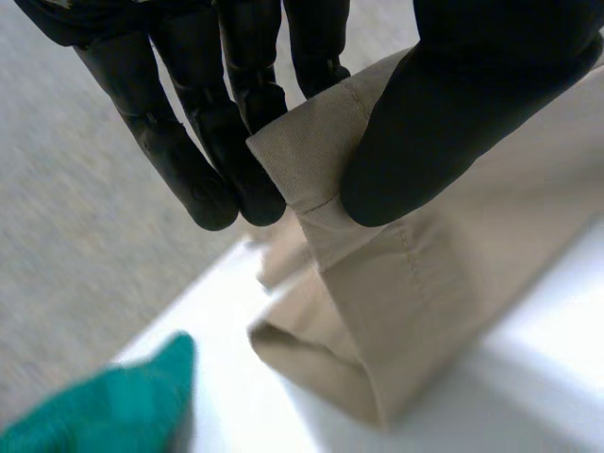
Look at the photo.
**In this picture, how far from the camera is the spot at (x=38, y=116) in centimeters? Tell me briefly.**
I'd say 43.1 cm.

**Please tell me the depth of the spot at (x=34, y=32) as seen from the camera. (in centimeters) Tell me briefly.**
It's roughly 42.0 cm from the lens.

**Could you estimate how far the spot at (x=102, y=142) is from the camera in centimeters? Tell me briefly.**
About 45.9 cm from the camera.

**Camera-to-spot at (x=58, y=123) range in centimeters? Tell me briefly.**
Close to 43.9 cm.

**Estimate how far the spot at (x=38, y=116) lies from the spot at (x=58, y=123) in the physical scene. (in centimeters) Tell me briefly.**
I'd say 2.1 cm.

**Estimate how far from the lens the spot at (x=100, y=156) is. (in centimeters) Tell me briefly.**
46.0 cm.

